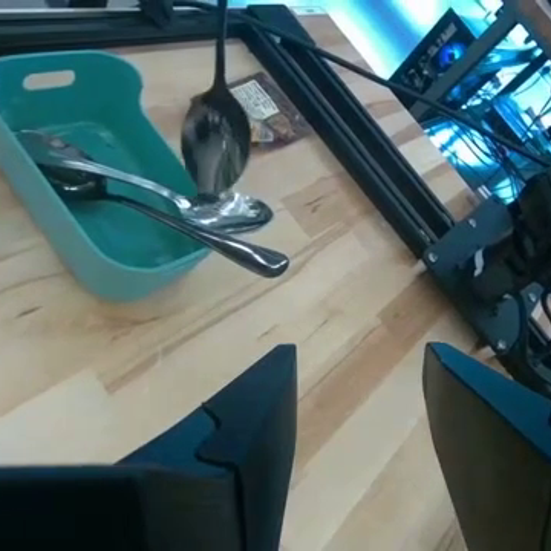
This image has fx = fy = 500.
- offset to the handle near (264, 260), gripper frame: 4cm left; 3cm down; 17cm forward
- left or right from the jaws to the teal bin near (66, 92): left
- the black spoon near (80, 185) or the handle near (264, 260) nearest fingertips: the handle
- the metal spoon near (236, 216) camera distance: 30cm
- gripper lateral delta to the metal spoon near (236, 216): 6cm left
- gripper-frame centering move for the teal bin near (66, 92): 18cm left; 6cm up
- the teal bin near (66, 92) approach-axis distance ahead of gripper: 25cm
